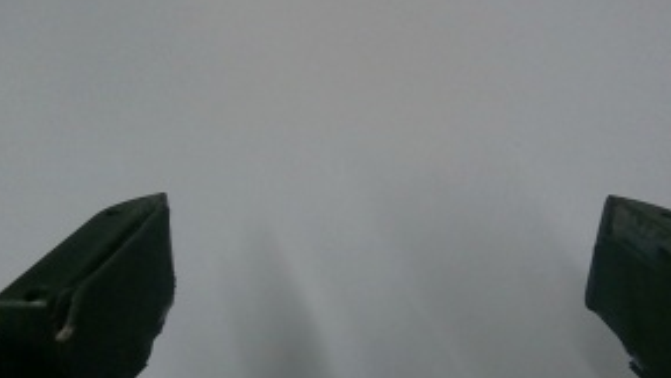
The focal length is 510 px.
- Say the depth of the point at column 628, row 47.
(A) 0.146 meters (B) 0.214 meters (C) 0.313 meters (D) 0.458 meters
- B
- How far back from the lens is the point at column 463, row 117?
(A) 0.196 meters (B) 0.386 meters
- A
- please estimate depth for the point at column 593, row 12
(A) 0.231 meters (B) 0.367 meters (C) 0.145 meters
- A
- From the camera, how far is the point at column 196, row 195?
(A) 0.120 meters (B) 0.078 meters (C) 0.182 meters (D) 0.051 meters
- C
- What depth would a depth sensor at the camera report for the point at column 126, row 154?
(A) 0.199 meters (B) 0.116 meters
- A
